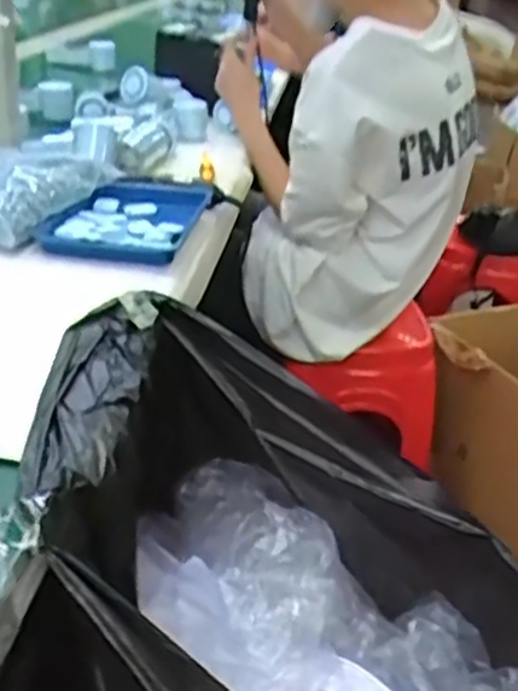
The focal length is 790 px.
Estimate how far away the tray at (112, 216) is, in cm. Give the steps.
Edge pixels: (39, 223), (191, 230)
True size ≈ 18.5 cm
Size in the image = √((191 - 39)² + (230 - 223)²) = 152 px
Depth = focal length × true size / size in the image = 790 × 18.5 / 152 = 96.2 cm
